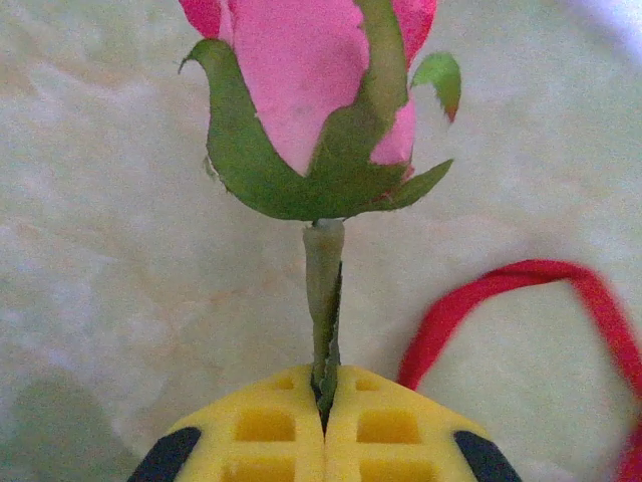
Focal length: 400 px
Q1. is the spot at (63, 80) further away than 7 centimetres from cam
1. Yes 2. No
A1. 1.

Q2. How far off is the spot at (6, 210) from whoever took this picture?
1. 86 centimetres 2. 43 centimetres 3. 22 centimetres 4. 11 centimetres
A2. 4.

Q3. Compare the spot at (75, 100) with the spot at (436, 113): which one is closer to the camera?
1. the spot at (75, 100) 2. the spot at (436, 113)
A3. 1.

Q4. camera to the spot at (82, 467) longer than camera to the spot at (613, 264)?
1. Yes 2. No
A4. 2.

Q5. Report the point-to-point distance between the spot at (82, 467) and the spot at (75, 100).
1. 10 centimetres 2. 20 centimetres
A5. 1.

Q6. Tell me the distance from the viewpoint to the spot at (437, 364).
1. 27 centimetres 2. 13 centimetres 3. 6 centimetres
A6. 2.

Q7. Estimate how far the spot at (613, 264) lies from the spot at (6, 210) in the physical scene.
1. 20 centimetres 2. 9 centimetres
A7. 1.

